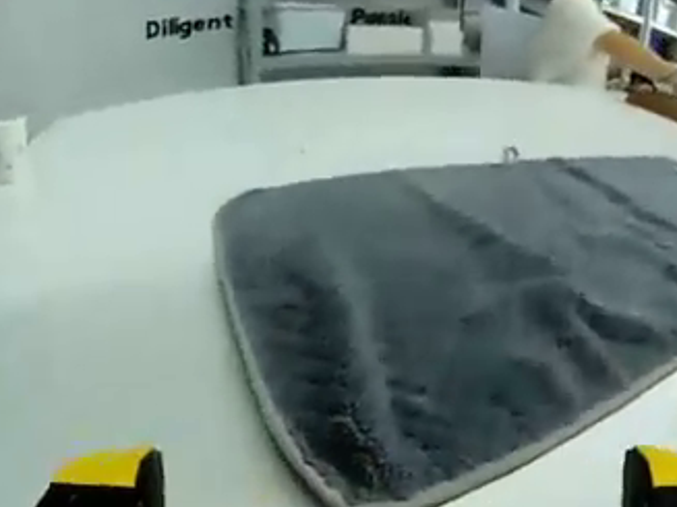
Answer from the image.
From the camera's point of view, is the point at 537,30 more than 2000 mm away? No
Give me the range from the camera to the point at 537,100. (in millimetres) 962 mm
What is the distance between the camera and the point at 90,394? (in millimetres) 203 mm
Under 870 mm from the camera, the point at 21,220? Yes
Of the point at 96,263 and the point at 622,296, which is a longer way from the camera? The point at 96,263
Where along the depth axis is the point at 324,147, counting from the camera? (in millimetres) 548 mm
